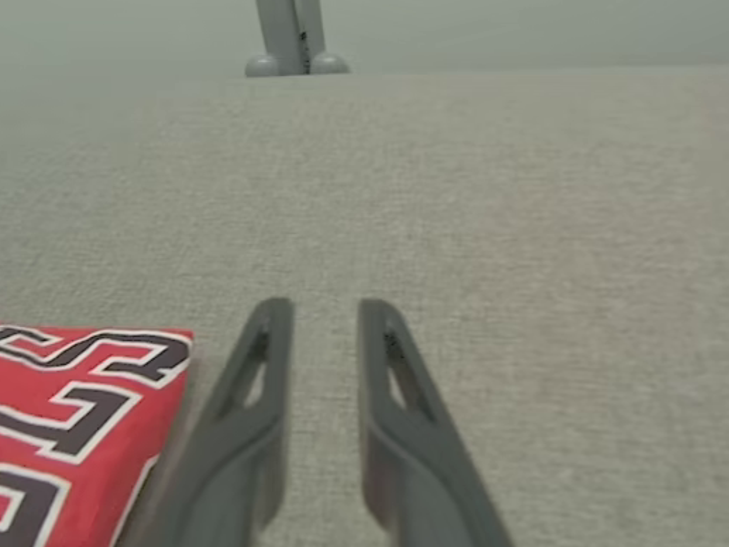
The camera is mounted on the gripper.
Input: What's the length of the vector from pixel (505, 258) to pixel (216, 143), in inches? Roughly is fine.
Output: 7 in
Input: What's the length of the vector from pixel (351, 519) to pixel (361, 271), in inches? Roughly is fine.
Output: 4 in
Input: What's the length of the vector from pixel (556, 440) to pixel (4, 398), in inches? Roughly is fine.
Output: 6 in
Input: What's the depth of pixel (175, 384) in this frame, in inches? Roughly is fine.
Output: 8 in
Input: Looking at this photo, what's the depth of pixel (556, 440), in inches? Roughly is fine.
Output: 8 in
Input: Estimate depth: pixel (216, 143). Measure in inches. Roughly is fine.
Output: 14 in
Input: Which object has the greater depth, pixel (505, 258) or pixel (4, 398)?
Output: Pixel (505, 258)
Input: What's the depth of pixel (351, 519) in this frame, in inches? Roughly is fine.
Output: 7 in
